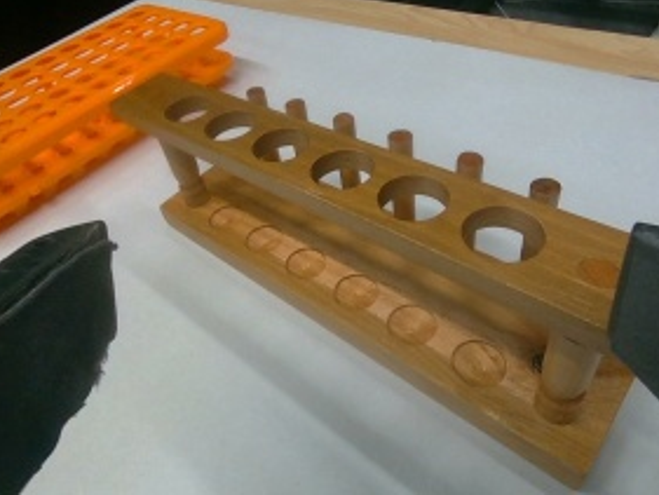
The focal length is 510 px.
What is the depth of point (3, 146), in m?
0.316
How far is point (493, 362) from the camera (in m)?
0.192
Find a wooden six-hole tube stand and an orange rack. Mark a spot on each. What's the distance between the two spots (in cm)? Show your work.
Wooden six-hole tube stand: pixel (348, 224), depth ~ 16.8 cm
Orange rack: pixel (29, 130), depth ~ 32.6 cm
Difference in the image plane ~ 20.1 cm
Depth difference = 32.6 - 16.8 = 15.8 cm
Distance = sqrt(difference in the image plane**2 + depth difference**2) = sqrt(20.1**2 + 15.8**2) = 25.6 cm
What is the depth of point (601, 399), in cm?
17.5
